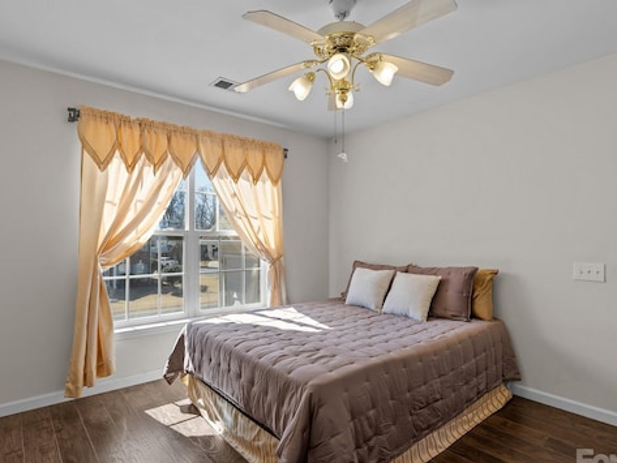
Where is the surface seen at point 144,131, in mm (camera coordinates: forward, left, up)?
(3177, 1374, 833)

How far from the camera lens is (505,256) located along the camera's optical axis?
10.4ft

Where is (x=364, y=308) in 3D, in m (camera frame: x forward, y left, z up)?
(3.43, -0.50, -0.69)

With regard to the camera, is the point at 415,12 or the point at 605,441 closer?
the point at 415,12

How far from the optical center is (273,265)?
4089 millimetres

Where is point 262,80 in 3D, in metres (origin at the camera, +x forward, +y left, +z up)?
(2.23, 0.27, 0.87)

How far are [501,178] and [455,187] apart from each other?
0.39m

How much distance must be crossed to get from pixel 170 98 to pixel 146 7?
4.46 feet

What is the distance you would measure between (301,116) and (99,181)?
1.99m

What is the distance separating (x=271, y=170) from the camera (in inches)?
160

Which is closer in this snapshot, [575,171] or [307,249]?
[575,171]

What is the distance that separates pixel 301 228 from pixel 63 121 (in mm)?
2515

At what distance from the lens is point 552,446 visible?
90.8 inches

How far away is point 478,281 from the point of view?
10.3 ft

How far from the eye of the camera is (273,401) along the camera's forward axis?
6.21 feet

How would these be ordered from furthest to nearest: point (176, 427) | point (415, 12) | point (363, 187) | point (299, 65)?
point (363, 187) > point (176, 427) > point (299, 65) > point (415, 12)

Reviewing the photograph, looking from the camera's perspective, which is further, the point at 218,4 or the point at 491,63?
the point at 491,63

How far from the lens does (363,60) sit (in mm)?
2060

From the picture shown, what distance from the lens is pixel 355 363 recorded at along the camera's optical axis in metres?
1.97

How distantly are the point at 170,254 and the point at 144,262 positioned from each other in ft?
0.83

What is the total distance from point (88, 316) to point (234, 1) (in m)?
2.36

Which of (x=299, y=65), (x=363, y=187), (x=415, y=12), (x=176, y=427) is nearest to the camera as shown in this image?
(x=415, y=12)

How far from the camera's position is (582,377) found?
274 cm
